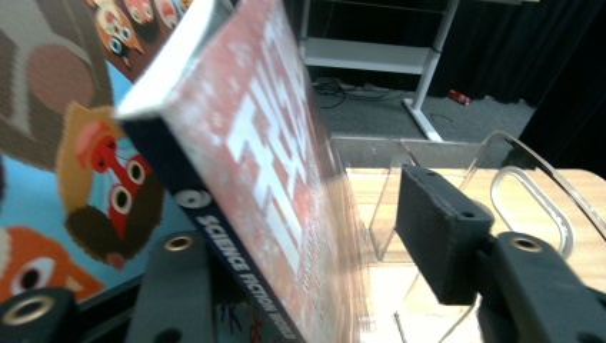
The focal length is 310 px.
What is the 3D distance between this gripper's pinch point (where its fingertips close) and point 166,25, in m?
0.09

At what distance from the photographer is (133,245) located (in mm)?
86

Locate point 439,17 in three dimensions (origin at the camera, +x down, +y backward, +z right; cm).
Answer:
(-83.1, -165.6, 72.9)

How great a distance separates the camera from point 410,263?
0.32 m

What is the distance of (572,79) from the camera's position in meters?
1.11

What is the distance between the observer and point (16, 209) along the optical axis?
0.06 meters

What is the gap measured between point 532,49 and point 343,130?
1.43 meters

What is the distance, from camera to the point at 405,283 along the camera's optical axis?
303 mm

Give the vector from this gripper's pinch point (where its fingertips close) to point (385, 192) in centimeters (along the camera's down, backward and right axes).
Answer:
(1.1, -18.1, 6.8)

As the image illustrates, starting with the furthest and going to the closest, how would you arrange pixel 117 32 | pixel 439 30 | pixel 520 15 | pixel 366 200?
1. pixel 520 15
2. pixel 439 30
3. pixel 366 200
4. pixel 117 32

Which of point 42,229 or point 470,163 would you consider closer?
point 42,229

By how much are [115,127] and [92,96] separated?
10mm

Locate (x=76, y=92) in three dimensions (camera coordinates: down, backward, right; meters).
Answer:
(-0.019, -0.075, -0.055)

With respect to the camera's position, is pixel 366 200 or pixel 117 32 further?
pixel 366 200

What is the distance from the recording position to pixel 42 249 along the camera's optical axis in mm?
61

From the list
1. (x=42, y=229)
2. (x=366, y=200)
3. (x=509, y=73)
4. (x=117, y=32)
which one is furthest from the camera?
(x=509, y=73)

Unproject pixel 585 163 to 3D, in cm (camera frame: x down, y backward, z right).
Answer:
(-3.7, -129.1, 118.0)

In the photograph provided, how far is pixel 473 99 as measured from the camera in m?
2.18

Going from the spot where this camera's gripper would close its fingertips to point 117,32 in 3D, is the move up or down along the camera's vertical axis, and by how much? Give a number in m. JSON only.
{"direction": "up", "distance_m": 0.050}

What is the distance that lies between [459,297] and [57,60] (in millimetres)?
113

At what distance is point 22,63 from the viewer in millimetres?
62

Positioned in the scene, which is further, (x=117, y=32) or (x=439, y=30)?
(x=439, y=30)

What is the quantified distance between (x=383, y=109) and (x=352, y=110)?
0.22 meters

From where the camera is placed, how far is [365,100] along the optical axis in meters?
1.98

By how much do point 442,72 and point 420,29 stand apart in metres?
0.45

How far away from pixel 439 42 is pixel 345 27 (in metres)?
0.51

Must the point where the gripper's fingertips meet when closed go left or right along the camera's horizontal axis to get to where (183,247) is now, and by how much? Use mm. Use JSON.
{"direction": "left", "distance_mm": 36}
